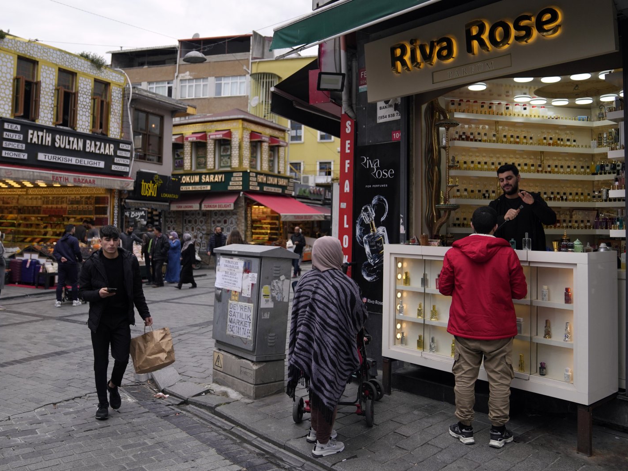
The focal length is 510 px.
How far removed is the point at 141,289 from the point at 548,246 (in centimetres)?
534

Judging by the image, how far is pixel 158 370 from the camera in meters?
6.08

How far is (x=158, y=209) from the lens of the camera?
23345 millimetres

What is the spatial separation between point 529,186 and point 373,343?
124 inches

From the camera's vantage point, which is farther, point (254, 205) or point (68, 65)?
point (254, 205)

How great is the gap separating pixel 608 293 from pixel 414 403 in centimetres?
215

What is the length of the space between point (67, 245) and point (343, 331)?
9.63m

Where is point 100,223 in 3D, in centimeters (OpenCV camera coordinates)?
(-829, -45, 1971)

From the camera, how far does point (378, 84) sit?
6.33m

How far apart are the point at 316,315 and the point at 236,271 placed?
1.79 m

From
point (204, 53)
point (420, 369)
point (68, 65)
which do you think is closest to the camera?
point (420, 369)

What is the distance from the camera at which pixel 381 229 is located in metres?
6.67

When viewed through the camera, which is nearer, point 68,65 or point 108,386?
point 108,386

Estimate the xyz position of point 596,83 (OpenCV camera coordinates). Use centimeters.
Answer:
(379, -204, 695)

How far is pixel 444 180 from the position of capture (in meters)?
6.90

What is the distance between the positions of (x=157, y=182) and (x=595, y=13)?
67.3ft

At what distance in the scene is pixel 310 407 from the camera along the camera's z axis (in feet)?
15.0

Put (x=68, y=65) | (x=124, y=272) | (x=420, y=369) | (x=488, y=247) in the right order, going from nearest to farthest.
1. (x=488, y=247)
2. (x=124, y=272)
3. (x=420, y=369)
4. (x=68, y=65)

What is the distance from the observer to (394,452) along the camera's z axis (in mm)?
4170

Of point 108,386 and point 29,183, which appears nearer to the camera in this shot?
point 108,386

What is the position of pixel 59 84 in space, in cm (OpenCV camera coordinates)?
(-877, -519, 1747)

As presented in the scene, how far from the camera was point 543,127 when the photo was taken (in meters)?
7.38

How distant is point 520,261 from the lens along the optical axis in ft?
15.1
